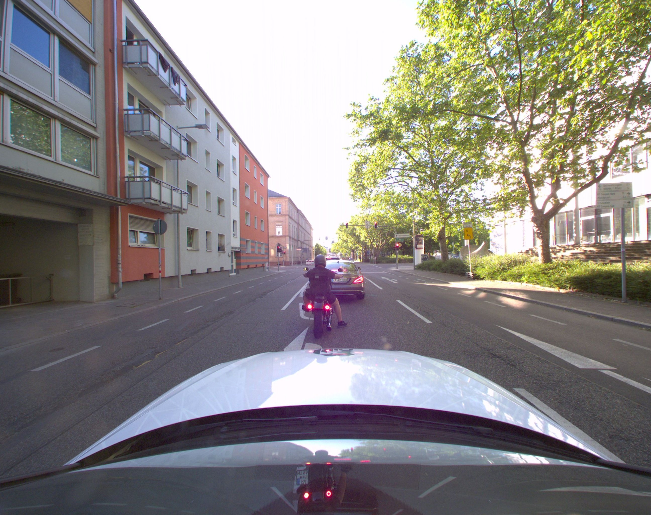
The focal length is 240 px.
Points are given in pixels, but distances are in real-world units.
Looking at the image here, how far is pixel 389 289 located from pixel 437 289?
222cm

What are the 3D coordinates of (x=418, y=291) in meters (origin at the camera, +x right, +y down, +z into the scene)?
(3.90, 1.53, 10.77)

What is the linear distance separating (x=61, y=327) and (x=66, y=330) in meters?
0.28

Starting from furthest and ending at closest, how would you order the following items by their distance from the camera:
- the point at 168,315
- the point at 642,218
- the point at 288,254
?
the point at 288,254
the point at 642,218
the point at 168,315

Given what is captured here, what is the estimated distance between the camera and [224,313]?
723cm

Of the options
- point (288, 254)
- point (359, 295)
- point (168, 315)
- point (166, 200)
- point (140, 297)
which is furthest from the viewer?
point (288, 254)

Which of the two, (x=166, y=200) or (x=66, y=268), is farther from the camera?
(x=166, y=200)

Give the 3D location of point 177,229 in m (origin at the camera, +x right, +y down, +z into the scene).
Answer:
(-8.33, -1.41, 13.26)

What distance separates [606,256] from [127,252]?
967 inches

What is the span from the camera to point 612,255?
14.0m

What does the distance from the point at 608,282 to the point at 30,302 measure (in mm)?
19332

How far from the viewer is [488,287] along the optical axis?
11258 mm

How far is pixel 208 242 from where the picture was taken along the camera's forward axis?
17024 millimetres

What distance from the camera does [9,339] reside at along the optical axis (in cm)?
518

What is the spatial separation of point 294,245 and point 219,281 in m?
39.3

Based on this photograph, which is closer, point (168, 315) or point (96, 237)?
point (168, 315)

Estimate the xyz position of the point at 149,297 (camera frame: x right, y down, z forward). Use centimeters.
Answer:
(-746, 169, 1007)

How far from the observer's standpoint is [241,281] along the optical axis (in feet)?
55.1

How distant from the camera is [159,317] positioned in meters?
6.92

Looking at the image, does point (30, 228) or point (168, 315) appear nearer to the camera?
point (168, 315)

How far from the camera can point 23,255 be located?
910cm

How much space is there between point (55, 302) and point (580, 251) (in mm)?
27767

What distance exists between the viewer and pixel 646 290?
6893 mm
